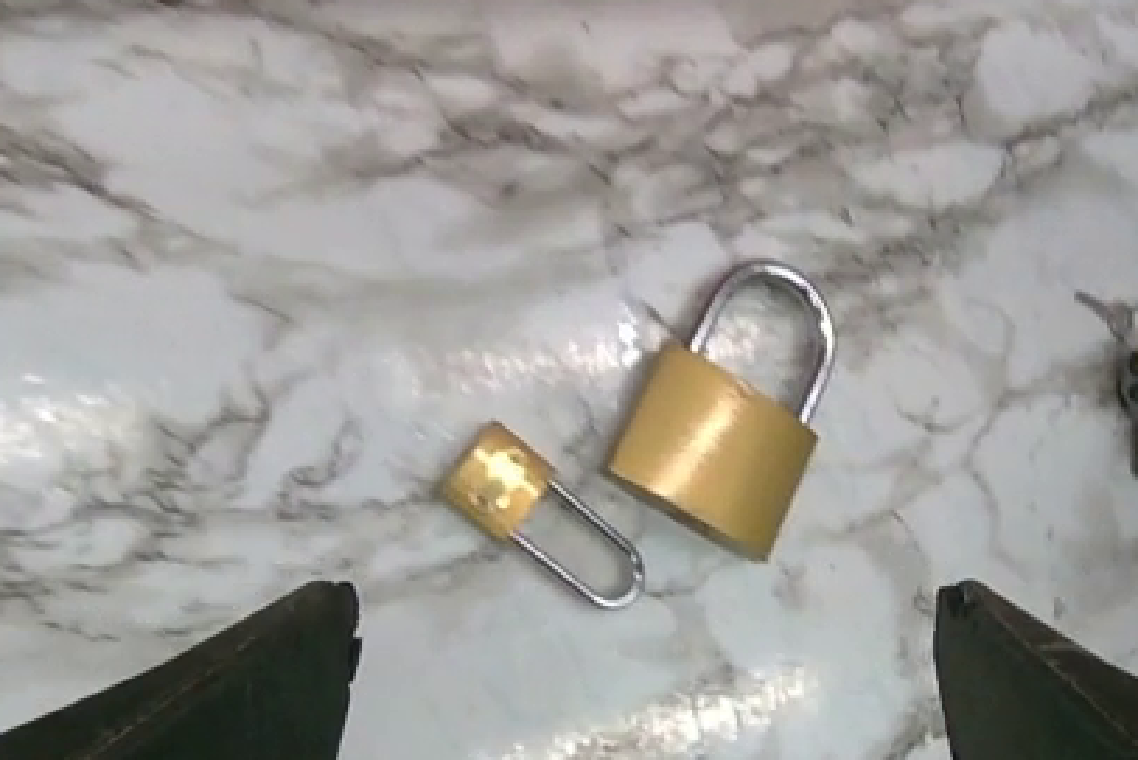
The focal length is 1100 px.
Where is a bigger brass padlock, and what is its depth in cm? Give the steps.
Pixel: (710, 450)
Endpoints: (660, 359), (817, 435)
Size in the image = sqrt((817 - 660)**2 + (435 - 359)**2) = 174 px
Physical size ~ 6.3 cm
Depth = focal length * physical size / size in the image = 1100 * 6.3 / 174 = 39.8 cm
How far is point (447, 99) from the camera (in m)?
0.352
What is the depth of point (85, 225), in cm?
30.5
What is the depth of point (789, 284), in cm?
39.5
